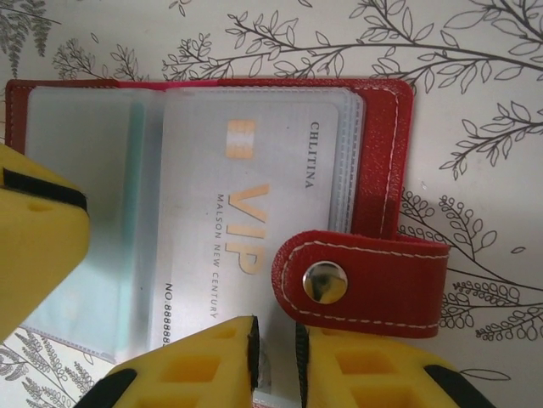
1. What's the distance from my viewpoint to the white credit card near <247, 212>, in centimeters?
10
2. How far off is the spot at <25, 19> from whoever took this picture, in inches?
6
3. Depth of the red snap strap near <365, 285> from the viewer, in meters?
0.07
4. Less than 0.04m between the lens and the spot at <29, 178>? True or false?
False
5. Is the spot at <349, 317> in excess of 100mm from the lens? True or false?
False
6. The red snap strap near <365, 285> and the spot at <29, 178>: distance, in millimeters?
94
